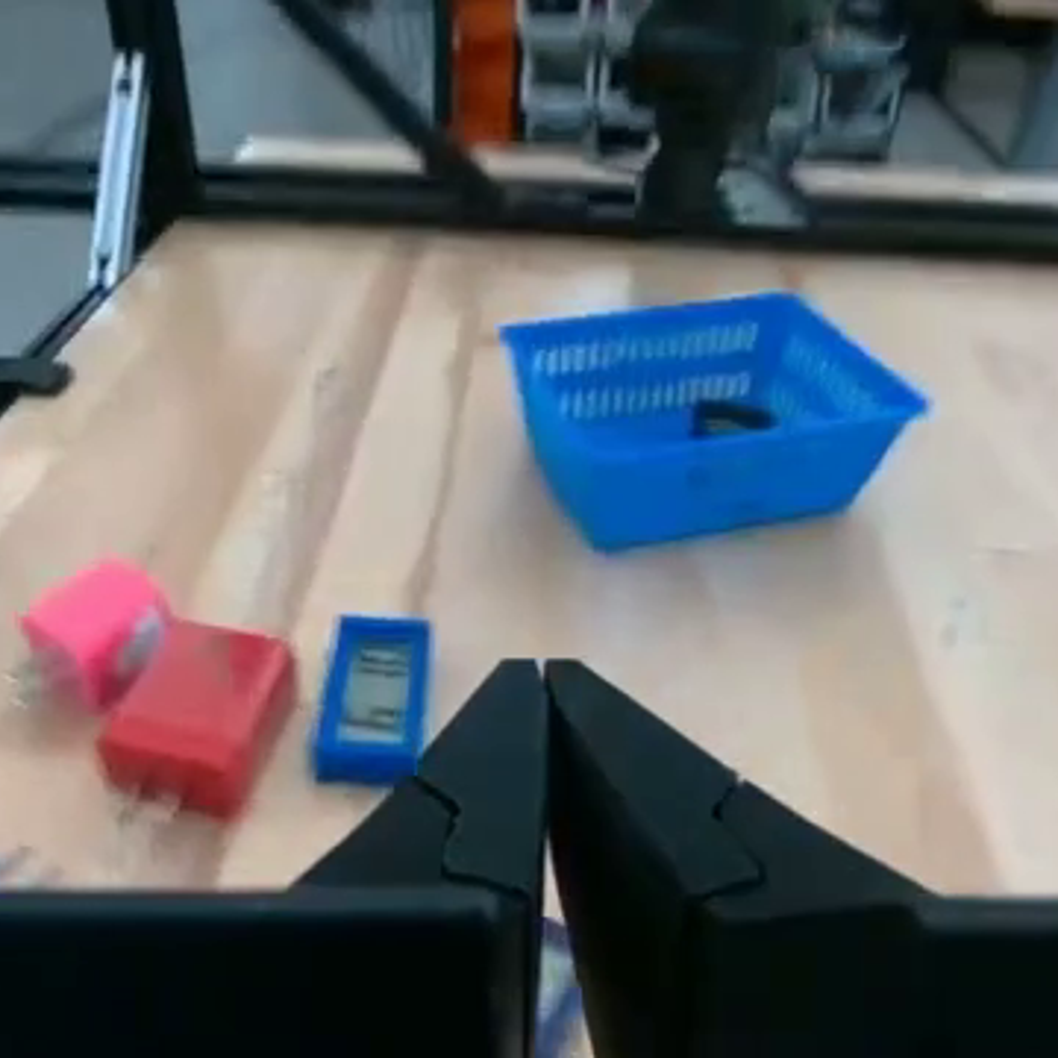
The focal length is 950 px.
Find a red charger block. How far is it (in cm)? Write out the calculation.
Position in the image: (195, 721)
Edge pixels: (161, 795), (237, 632)
Size in the image = sqrt((237 - 161)^2 + (795 - 632)^2) = 180 px
Real size: about 5.8 cm
Depth = focal length * real size / size in the image = 950 * 5.8 / 180 = 30.6 cm
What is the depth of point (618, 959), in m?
0.073
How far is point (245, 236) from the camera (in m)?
0.655
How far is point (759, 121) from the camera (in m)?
0.615
